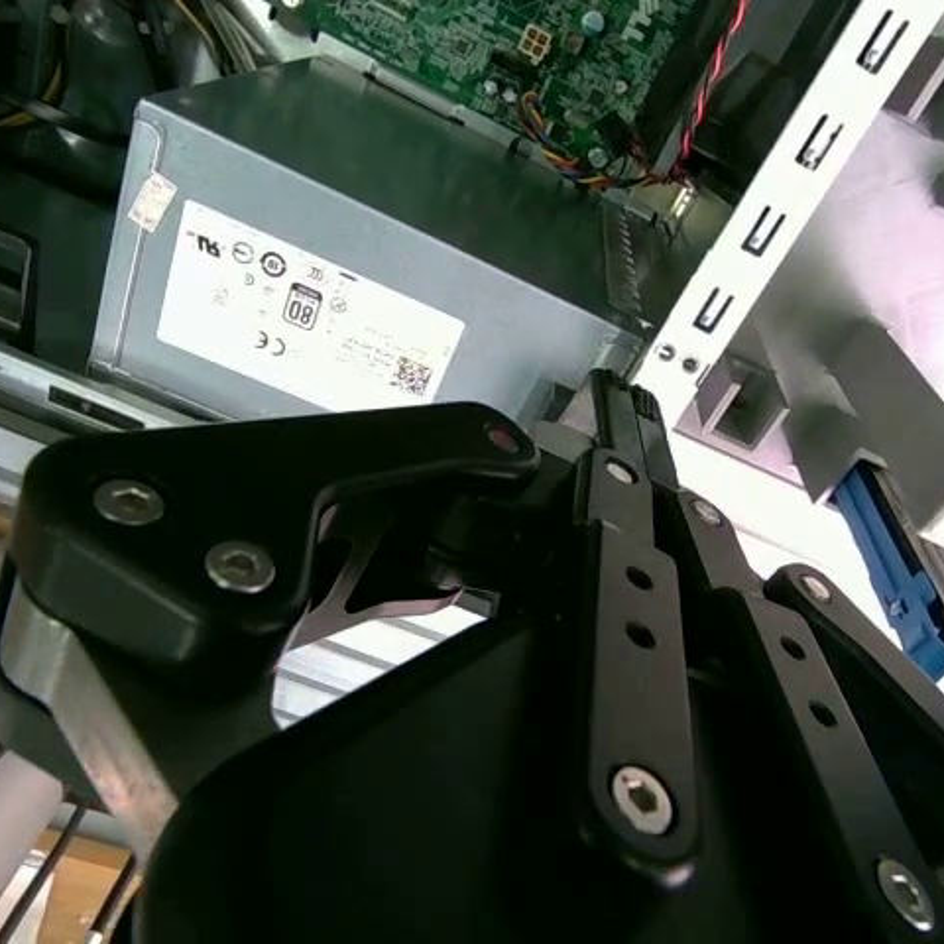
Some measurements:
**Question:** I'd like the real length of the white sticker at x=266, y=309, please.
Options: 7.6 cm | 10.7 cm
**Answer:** 7.6 cm

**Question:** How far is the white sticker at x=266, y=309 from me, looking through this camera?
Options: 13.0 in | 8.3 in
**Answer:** 8.3 in

